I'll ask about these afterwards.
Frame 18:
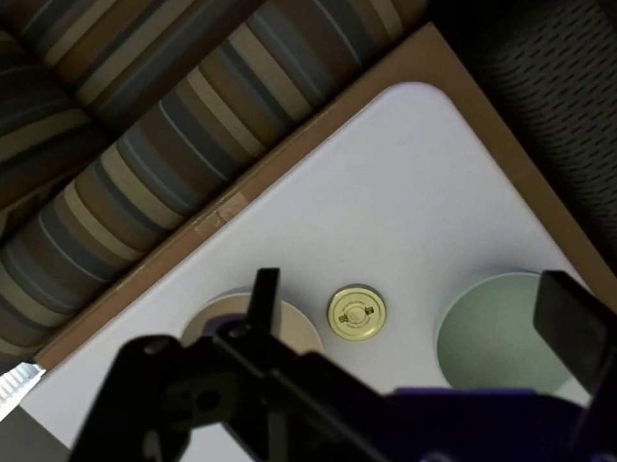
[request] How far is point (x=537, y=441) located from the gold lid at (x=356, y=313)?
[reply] 45.8cm.
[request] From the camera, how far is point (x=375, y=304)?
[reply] 53.2cm.
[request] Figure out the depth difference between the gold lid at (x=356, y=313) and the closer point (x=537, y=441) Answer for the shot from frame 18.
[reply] 45.4cm.
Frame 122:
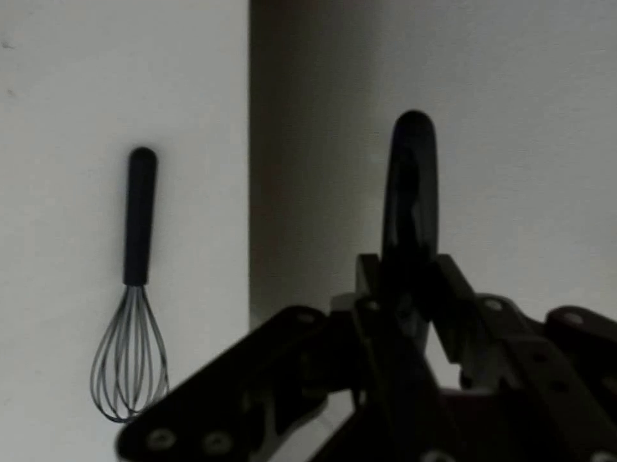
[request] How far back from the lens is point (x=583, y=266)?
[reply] 42.5cm.
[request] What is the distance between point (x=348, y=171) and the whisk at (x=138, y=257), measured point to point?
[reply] 33.6cm.
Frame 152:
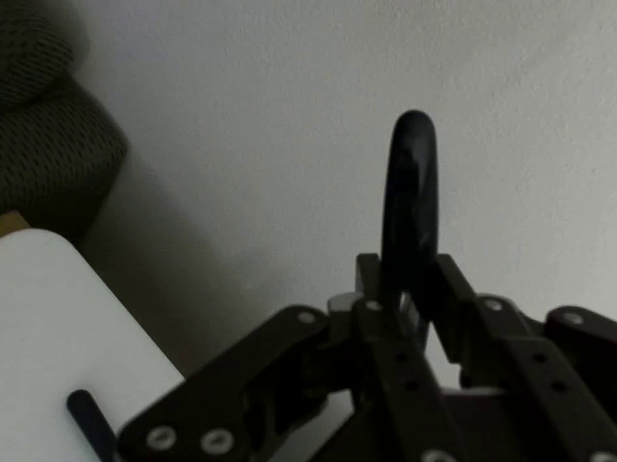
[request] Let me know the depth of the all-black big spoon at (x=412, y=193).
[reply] 13.6cm.
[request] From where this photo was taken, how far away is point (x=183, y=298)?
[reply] 87.8cm.
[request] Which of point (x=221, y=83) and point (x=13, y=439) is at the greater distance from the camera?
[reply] Point (x=221, y=83).
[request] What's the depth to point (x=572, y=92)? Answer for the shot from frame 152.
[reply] 44.0cm.
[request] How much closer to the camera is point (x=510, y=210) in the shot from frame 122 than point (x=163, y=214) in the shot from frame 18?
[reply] 11.4cm.
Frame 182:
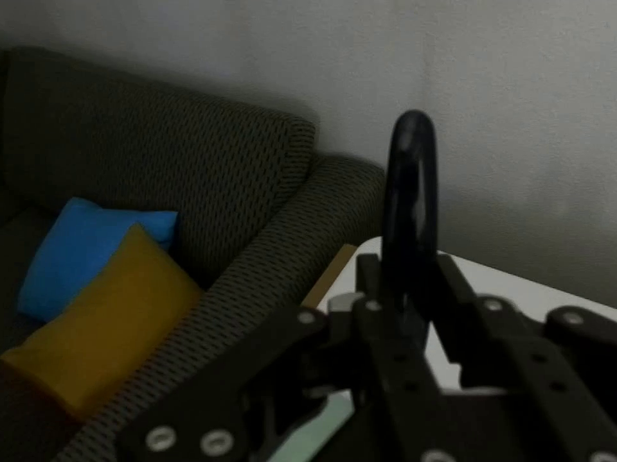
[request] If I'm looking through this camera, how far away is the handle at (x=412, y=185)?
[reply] 14.1cm.
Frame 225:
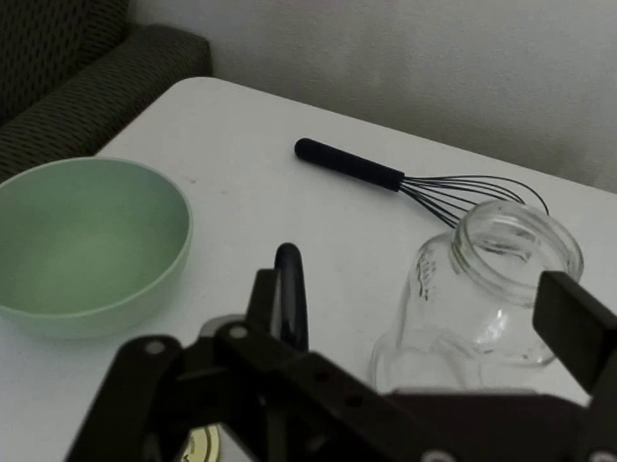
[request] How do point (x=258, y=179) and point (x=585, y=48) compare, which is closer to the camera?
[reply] Point (x=258, y=179).
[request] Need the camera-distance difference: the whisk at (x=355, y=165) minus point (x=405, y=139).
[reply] -7.7cm.
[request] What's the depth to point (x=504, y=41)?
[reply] 65.6cm.
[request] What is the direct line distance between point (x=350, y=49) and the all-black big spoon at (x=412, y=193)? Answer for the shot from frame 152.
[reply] 44.2cm.
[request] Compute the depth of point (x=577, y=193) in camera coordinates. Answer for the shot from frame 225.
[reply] 53.9cm.
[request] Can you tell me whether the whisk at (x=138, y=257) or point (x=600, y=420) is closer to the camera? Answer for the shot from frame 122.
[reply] Point (x=600, y=420).
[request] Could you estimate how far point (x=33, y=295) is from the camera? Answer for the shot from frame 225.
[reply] 34.5cm.
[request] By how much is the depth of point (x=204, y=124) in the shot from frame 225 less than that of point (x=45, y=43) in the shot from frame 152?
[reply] 12.5cm.
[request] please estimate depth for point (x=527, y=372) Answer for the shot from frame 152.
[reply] 9.1cm.
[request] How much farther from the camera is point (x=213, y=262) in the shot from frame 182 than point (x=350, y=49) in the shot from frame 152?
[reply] 32.7cm.
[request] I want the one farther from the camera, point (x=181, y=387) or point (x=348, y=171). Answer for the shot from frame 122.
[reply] Point (x=348, y=171).
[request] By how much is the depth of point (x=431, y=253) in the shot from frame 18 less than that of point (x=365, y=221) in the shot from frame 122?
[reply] 13.2cm.
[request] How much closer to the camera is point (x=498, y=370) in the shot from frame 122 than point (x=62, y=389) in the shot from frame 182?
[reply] 56.5cm.
